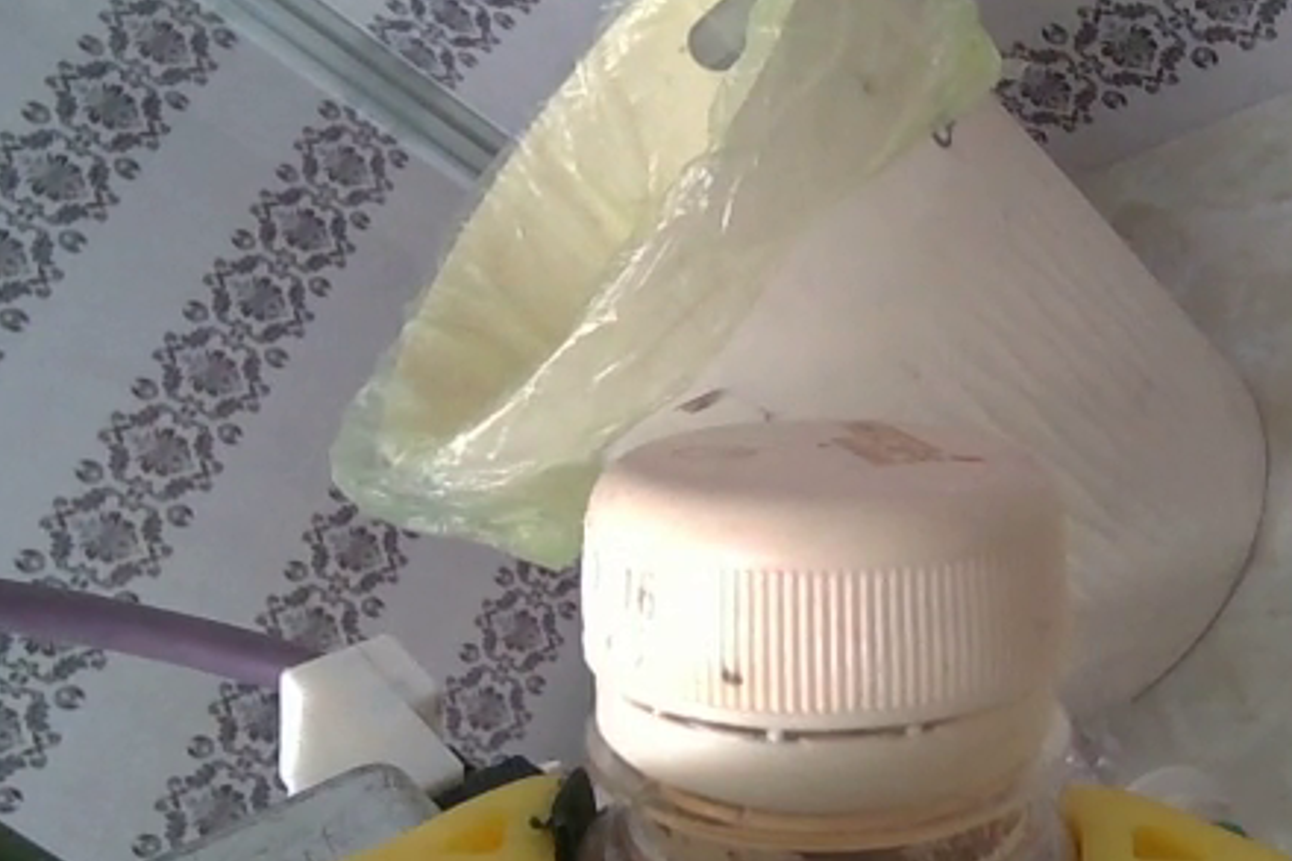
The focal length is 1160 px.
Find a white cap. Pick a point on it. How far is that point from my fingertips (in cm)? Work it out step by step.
Where the fingertips would meet: pixel (827, 851), depth ≈ 9.3 cm
White cap: pixel (829, 624), depth ≈ 6.5 cm
Forward = object depth − fingertip depth = 6.5 − 9.3 = -2.8 cm
Right of the fingertips ≈ 0.0 cm
Down from the fingertips ≈ -2.4 cm
Total distance = √(forward² + right² + down²) = √((-2.8)² + 0.0² + (-2.4)²) = 3.7 cm
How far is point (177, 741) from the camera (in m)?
0.692
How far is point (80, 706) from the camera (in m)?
0.664
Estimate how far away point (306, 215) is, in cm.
79.7
